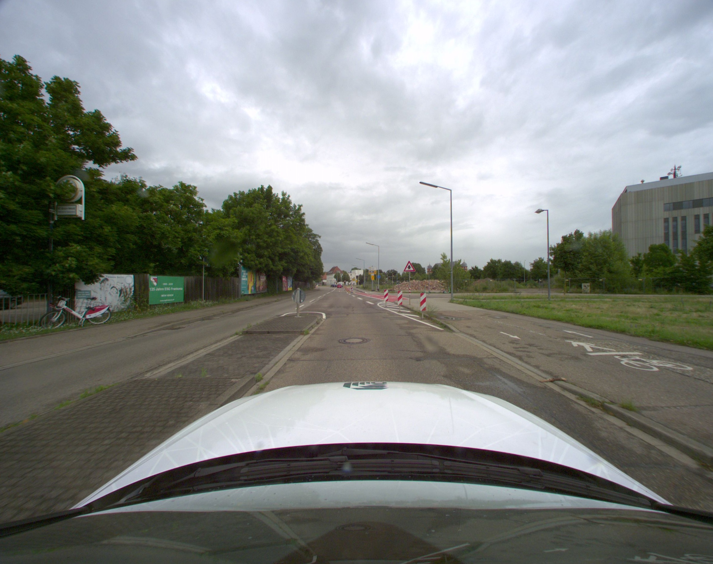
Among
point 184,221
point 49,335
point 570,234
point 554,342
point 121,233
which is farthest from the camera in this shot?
point 570,234

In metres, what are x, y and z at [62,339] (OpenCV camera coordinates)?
(-8.57, 1.66, 7.64)

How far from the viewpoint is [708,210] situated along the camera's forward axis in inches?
2309

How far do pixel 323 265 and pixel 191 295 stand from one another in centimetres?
4558

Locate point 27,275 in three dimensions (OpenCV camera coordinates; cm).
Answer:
(-1045, -15, 835)

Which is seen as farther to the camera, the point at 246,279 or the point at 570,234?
the point at 570,234

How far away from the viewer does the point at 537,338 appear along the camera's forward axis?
6766 mm

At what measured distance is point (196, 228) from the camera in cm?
1741

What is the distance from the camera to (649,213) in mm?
64127

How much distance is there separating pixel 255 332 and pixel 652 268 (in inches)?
2121

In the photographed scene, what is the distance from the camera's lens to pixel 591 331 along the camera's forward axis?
7.37m

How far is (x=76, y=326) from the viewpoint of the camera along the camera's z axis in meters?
9.07

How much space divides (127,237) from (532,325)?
666 inches

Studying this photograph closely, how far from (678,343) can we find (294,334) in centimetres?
929

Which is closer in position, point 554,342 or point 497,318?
point 554,342

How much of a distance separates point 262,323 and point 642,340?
1064 cm

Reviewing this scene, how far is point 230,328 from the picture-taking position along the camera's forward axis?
9.62m

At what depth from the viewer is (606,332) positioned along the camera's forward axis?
7224 mm

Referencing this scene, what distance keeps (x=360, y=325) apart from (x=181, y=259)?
45.7 ft

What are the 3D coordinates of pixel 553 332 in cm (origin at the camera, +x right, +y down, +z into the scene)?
(531, 142, 738)

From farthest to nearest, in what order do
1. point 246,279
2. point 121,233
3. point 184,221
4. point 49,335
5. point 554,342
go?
point 246,279
point 184,221
point 121,233
point 49,335
point 554,342

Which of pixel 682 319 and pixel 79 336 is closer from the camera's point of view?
pixel 79 336

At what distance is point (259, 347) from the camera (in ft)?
21.4
